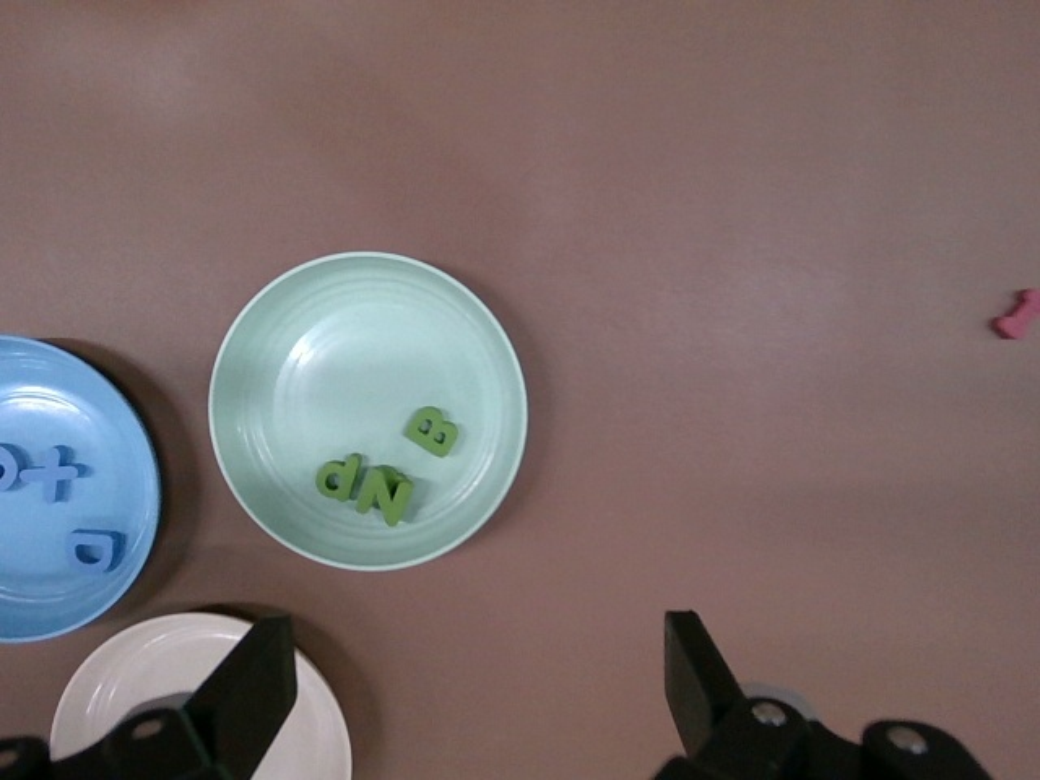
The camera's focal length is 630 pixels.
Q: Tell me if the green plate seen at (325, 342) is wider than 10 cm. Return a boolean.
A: True
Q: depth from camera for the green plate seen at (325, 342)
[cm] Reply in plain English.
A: The distance between the lens and the green plate seen at (325, 342) is 40.7 cm.
